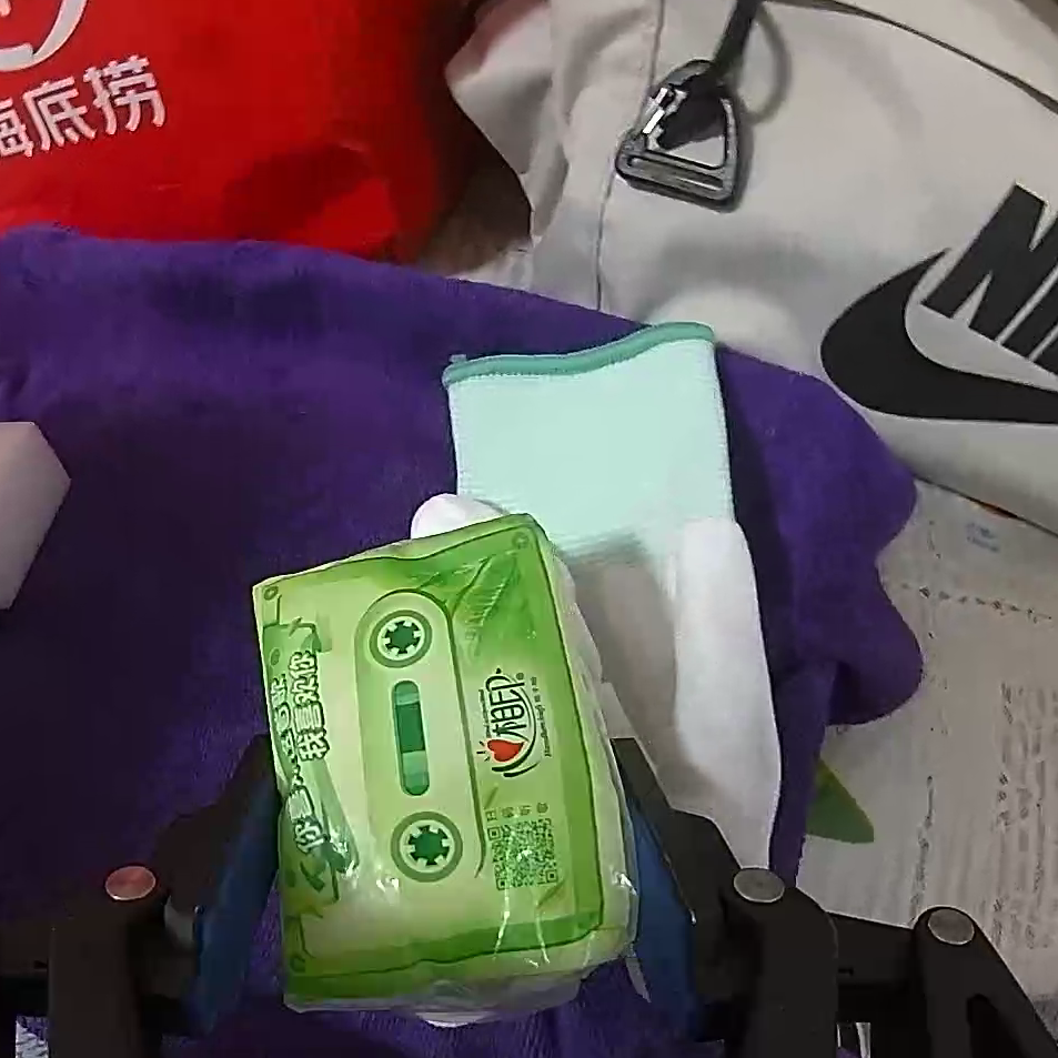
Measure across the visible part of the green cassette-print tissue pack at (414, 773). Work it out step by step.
Real size ≈ 5.0 cm
Edge pixels: (276, 784), (613, 758)
Size in pixels = √((613 - 276)² + (784 - 758)²) = 338 px
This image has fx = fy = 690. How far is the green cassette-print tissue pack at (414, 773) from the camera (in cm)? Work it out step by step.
Depth = focal length · real size / size in pixels = 690 · 5.0 / 338 = 10.2 cm
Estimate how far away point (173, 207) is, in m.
0.200
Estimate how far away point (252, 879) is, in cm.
8.5
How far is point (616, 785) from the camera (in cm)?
9.3
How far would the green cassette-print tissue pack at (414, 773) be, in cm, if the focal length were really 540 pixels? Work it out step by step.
Depth = focal length · real size / size in pixels = 540 · 5.0 / 338 = 8.0 cm
